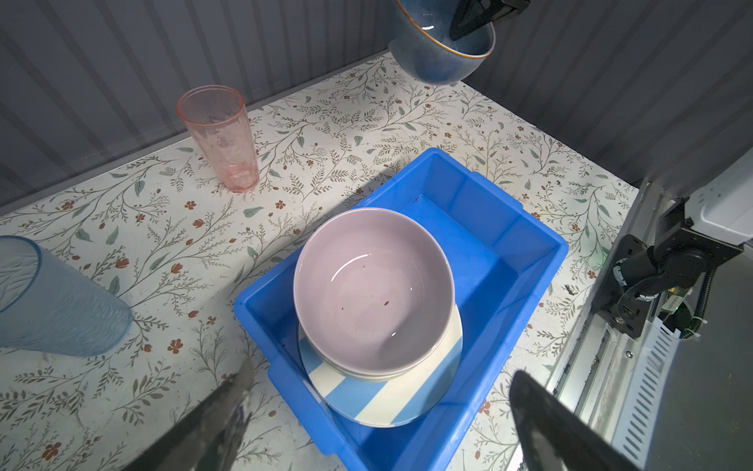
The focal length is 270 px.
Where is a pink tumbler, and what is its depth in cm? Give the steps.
Position in the image: (210, 106)
Edge pixels: (202, 150), (248, 122)
Size in pixels = √((248 - 202)² + (150 - 122)²) = 54 px
Actual size ≈ 7.4 cm
Distance from the camera = focal length · actual size / size in pixels = 270 · 7.4 / 54 = 37.0 cm
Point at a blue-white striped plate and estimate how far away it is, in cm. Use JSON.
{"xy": [380, 404], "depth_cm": 28.6}
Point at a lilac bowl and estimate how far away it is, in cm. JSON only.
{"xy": [372, 282], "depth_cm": 30.4}
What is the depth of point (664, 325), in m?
0.426
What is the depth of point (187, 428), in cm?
6.9
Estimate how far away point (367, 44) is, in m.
0.754
